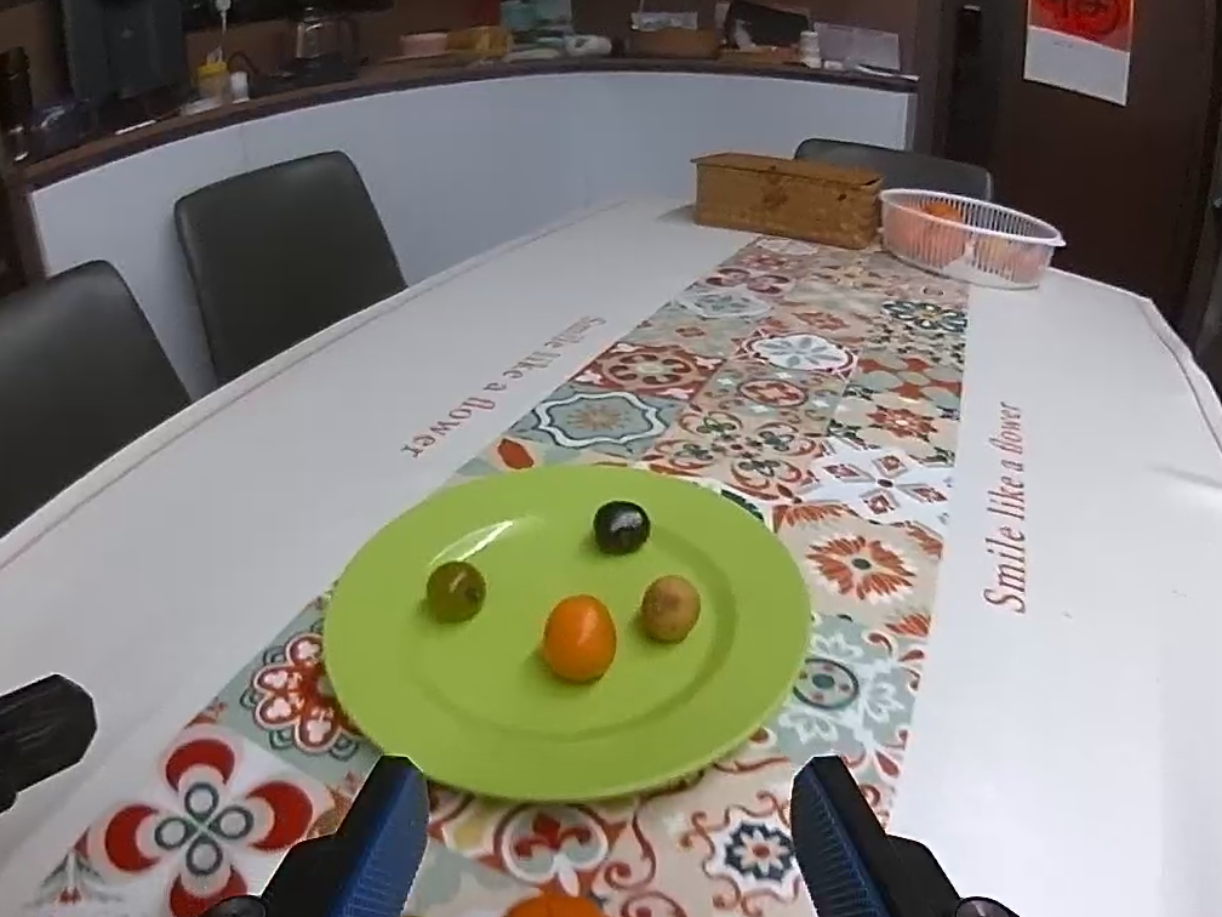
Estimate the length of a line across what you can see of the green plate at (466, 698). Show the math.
True span ≈ 21.4 cm
Opposite edges: (324, 633), (807, 633)
Span in pixels = 807 - 324 = 483 px
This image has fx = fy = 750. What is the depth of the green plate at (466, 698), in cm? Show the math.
Distance from the camera = focal length × true span / span in pixels = 750 × 21.4 / 483 = 33.2 cm
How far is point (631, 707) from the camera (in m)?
0.304
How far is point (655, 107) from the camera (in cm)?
176.5
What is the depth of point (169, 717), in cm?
30.4
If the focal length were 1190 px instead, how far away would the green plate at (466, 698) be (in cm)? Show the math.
Distance from the camera = focal length × true span / span in pixels = 1190 × 21.4 / 483 = 52.7 cm
